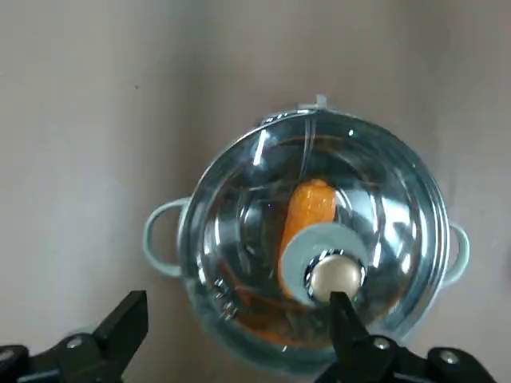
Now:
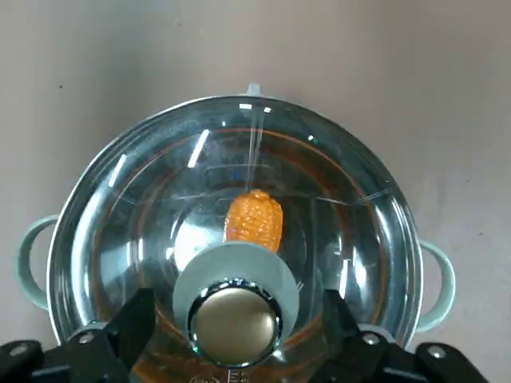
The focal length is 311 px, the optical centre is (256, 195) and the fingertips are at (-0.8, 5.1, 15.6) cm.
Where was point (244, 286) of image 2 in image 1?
[340, 253]
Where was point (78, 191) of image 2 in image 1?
[195, 195]
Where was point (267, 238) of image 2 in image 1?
[327, 218]
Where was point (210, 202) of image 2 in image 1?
[270, 190]
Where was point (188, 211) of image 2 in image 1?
[251, 198]
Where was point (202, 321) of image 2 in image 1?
[316, 278]
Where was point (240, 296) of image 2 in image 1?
[339, 259]
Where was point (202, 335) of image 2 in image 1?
[318, 285]
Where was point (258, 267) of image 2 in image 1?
[345, 241]
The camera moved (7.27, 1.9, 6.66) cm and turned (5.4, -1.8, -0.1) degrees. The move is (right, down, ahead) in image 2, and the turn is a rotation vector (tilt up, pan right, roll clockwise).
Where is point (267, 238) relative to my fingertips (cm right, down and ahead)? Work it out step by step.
Same point in image 1: (327, 218)
Lens distortion: small
Without the rotation = (327, 218) rotated by (-5.4, 1.8, 0.1) degrees = (338, 248)
Disparity in x = 338 - 267 = 71 px
Pixels from centre = 338 - 256 = 82 px
Depth = (focal length × move right - pixels from centre × move ahead) / disparity = (311 × 7.27 - 82 × 6.66) / 71 = (2260.97 - 546.12) / 71 = 1714.85 / 71 = 24.2 cm
Right of the camera = (x - centre x) × depth / focal length = (267 - 256) × 24.2 / 311 = 0.9 cm
Down from the camera = (y - centre y) × depth / focal length = (238 - 195) × 24.2 / 311 = 3.3 cm
Offset = (right, down, depth) - fingertips = (0.9, 3.3, 24.2) - (-0.8, 5.1, 15.6) = (1.7, -1.8, 8.6) cm
Between the fingers? no
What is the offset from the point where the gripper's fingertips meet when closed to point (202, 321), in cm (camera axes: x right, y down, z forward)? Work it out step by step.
Same point in image 1: (316, 278)
Lens distortion: small
Without the rotation = (316, 278) rotated by (-5.4, 1.8, 0.1) degrees = (328, 311)
Disparity in x = 328 - 202 = 126 px
Pixels from centre = 328 - 256 = 72 px
Depth = (focal length × move right - pixels from centre × move ahead) / disparity = (311 × 7.27 - 72 × 6.66) / 126 = (2260.97 - 479.52) / 126 = 1781.45 / 126 = 14.1 cm
Right of the camera = (x - centre x) × depth / focal length = (202 - 256) × 14.1 / 311 = -2.4 cm
Down from the camera = (y - centre y) × depth / focal length = (321 - 195) × 14.1 / 311 = 5.7 cm
Offset = (right, down, depth) - fingertips = (-2.4, 5.7, 14.1) - (-0.8, 5.1, 15.6) = (-1.6, 0.6, -1.5) cm
Between the fingers? yes
